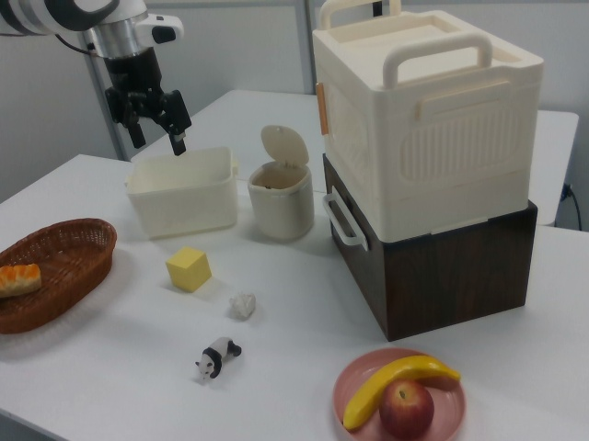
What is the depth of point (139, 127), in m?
0.930
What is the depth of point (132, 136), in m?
0.923
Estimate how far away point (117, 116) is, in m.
0.911
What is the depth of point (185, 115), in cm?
85.2
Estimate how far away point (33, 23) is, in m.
0.696
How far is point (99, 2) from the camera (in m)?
0.703
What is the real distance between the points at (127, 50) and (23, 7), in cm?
14.4
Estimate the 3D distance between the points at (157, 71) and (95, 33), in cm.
10.2
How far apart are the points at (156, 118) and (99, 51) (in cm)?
12.2
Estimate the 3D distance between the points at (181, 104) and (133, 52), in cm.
9.8
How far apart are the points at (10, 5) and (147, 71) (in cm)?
19.5
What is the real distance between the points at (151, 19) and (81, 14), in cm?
12.5
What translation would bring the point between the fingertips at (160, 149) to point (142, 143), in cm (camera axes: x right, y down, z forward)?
-3.6, -1.2, 2.2
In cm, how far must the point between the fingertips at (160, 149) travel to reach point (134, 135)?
5.0
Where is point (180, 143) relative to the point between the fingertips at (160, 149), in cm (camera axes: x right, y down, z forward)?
4.2, -0.3, -4.2
